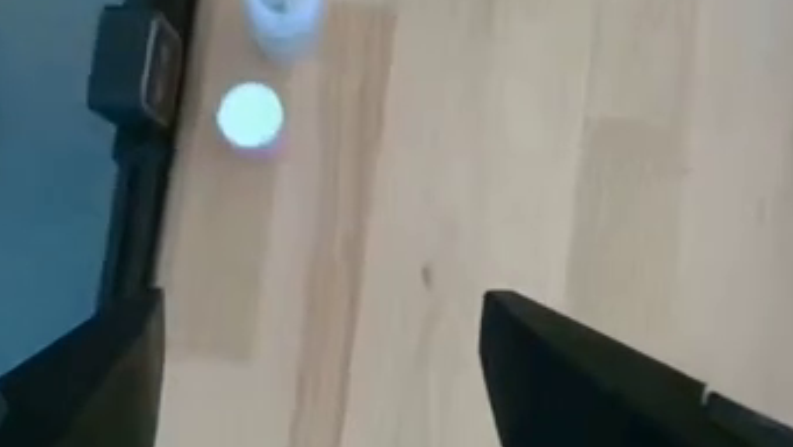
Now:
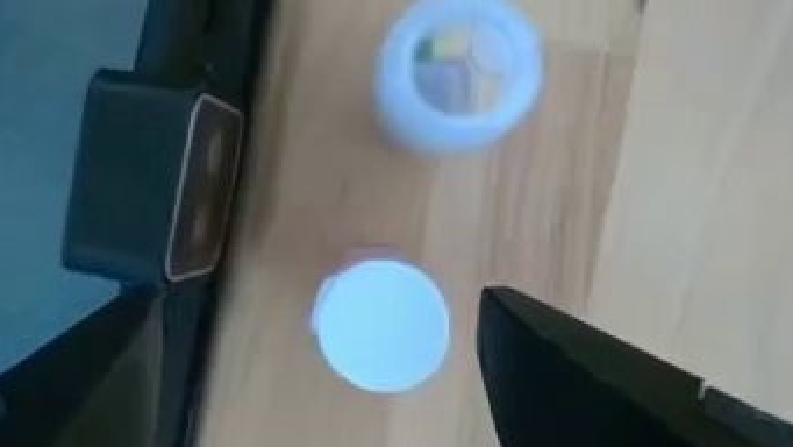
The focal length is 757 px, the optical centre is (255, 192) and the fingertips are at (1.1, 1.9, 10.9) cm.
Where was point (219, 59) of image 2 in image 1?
[168, 16]
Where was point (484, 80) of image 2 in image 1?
out of view
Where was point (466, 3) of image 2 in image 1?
out of view
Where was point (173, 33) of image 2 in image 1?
out of view
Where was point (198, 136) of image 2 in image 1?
[158, 38]
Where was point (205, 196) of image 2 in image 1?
[161, 77]
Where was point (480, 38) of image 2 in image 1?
out of view
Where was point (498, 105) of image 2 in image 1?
[302, 3]
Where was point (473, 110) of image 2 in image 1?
[290, 9]
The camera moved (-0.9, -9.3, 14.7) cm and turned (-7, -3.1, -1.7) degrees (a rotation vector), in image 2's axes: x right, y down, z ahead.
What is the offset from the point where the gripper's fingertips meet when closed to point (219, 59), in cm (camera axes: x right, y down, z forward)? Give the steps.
Match in image 1: (168, 16)
Lens distortion: small
With the camera's turn undone = (168, 16) rotated by (7, 3.1, 1.7) degrees = (214, -86)
Shift in y = -86 - 59 = -145 px
Pixels from centre = -86 - 192 = -278 px
Depth = (focal length * move down - pixels from centre * move ahead) / shift = (757 * (-9.3) - (-278) * 14.7) / (-145) = (-7040.1 - (-4086.6)) / (-145) = -2953.5 / (-145) = 20.4 cm
Right of the camera = (x - centre x) * depth / focal length = (219 - 255) * 20.4 / 757 = -1.0 cm
Down from the camera = (y - centre y) * depth / focal length = (59 - 192) * 20.4 / 757 = -3.6 cm
From the fingertips = (right, down, depth) - fingertips = (-1.0, -3.6, 20.4) - (1.1, 1.9, 10.9) = (-2.1, -5.5, 9.5) cm
Between the fingers? no
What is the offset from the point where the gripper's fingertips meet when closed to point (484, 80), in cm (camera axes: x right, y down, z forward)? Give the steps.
Match in image 1: out of view, so can't triangulate
Depth by eye ~ 14.5 cm
Right of the camera = (x - centre x) * depth / focal length = (484 - 255) * 14.5 / 757 = 4.4 cm
Down from the camera = (y - centre y) * depth / focal length = (80 - 192) * 14.5 / 757 = -2.1 cm
From the fingertips = (right, down, depth) - fingertips = (4.4, -2.1, 14.5) - (1.1, 1.9, 10.9) = (3.3, -4.0, 3.6) cm
Between the fingers? no
